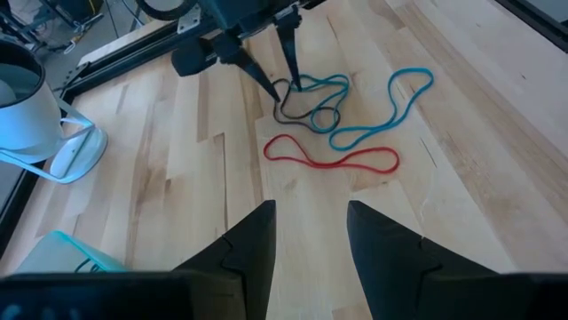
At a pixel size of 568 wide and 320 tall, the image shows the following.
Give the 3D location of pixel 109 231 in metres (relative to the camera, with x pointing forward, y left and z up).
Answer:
(0.356, 0.221, -0.086)

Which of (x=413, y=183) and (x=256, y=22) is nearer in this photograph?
(x=413, y=183)

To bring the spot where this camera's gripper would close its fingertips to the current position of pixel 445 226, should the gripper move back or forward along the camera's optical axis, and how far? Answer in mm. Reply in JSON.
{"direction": "forward", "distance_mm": 116}

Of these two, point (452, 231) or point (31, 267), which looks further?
point (31, 267)

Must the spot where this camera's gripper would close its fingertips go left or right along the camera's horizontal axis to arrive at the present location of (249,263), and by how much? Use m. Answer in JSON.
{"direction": "left", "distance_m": 0.018}

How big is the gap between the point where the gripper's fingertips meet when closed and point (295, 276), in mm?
158

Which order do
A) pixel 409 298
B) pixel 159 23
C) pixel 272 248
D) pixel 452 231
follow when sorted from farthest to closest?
pixel 159 23 > pixel 452 231 > pixel 272 248 > pixel 409 298

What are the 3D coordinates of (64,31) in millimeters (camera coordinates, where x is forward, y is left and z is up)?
(3600, 2816, 1656)

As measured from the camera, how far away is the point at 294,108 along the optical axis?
356mm

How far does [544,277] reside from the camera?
35mm

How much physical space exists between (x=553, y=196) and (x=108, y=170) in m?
0.509

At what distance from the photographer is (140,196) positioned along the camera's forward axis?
1.214 ft

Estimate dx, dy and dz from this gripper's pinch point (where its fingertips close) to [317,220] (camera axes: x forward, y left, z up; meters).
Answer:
(0.157, -0.018, -0.034)

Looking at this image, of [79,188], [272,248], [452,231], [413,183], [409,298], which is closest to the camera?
[409,298]

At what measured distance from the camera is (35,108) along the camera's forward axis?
0.353 metres

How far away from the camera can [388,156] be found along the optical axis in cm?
27.5

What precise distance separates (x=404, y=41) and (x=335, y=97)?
113mm

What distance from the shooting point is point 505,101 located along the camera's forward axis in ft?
0.862

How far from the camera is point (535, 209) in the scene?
0.210 meters

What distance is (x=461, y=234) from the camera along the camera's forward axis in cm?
21.8

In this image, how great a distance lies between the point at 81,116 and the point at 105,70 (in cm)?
16.1

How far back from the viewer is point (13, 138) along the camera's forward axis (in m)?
0.361

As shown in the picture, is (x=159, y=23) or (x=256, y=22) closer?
(x=256, y=22)

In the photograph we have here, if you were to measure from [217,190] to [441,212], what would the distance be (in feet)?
0.741

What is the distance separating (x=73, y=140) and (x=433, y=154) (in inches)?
21.26

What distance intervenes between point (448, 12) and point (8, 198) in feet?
2.262

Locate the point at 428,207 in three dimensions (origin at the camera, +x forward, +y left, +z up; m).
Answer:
(0.238, -0.118, -0.037)
